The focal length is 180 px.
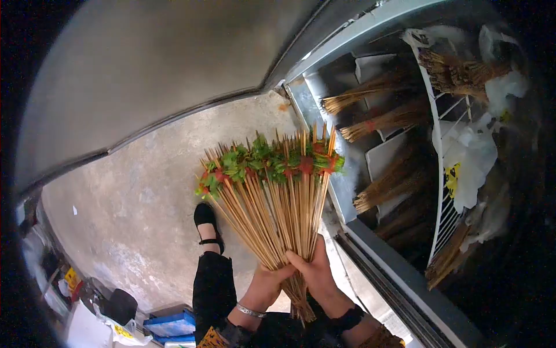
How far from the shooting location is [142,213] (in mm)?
600

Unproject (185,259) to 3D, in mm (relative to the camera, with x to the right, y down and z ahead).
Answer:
(-479, 359, 691)

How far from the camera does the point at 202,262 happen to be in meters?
0.523

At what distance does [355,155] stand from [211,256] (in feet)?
2.010

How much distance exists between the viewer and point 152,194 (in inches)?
23.83

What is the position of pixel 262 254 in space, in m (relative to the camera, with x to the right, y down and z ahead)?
(-0.044, 0.128, 0.304)

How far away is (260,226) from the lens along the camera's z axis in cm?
31.0

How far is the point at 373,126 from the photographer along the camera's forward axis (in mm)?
457

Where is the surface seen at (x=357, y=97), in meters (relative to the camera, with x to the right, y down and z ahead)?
(0.193, -0.237, 0.420)

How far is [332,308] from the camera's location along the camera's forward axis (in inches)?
10.46

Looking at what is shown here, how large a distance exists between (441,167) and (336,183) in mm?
387

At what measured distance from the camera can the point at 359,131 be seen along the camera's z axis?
0.448 meters

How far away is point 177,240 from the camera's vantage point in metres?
0.662

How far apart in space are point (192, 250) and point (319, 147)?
0.720m

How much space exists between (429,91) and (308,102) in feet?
1.120

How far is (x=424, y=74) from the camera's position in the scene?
0.127 metres
